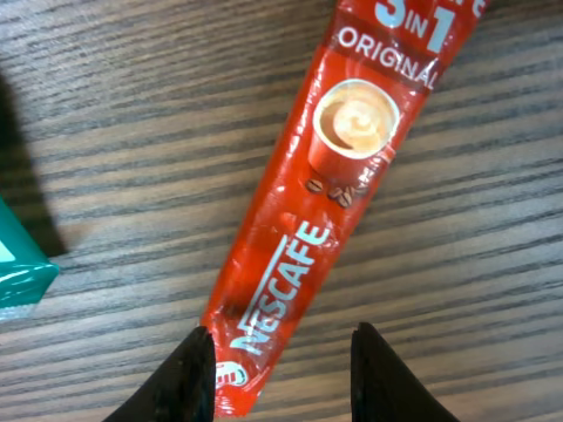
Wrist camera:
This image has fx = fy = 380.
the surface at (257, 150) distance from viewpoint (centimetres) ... 9.7
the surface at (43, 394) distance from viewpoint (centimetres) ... 12.9
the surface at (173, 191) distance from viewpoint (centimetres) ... 10.0
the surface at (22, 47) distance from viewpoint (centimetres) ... 8.4
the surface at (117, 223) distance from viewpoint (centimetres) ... 10.3
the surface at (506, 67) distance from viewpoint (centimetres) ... 9.1
